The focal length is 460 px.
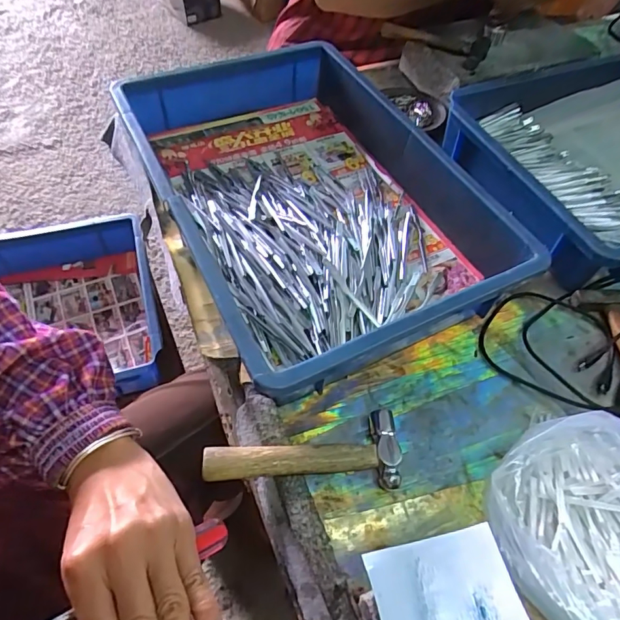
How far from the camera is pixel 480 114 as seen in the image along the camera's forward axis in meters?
0.580

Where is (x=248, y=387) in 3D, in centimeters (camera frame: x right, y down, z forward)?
(-5.3, 6.7, 39.4)

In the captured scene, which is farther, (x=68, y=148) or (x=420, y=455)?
(x=68, y=148)

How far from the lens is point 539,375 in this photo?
42.5 cm

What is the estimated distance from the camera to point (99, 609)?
23.7cm

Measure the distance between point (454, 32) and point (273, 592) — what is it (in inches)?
36.29

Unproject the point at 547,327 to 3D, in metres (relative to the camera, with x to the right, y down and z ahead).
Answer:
(0.235, 0.018, 0.454)

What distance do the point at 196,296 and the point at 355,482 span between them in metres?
0.232

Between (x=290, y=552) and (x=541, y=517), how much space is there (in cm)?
18.3

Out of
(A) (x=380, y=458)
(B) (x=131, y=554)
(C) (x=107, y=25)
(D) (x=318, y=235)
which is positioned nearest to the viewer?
(B) (x=131, y=554)

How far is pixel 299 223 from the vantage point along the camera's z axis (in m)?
0.490

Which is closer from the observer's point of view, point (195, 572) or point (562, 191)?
point (195, 572)

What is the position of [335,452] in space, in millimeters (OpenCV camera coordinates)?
(20, 112, 362)

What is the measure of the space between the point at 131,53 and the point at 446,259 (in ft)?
5.532

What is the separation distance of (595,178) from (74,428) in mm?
572

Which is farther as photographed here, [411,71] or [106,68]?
[106,68]

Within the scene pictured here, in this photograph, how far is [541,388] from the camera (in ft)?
1.373

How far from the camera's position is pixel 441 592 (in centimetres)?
29.0

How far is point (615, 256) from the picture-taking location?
0.420 m

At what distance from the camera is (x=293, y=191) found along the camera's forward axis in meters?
0.526

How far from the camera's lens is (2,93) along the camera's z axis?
144.4 centimetres

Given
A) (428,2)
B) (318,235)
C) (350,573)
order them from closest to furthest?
(350,573) → (318,235) → (428,2)

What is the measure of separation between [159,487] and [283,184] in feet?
1.187
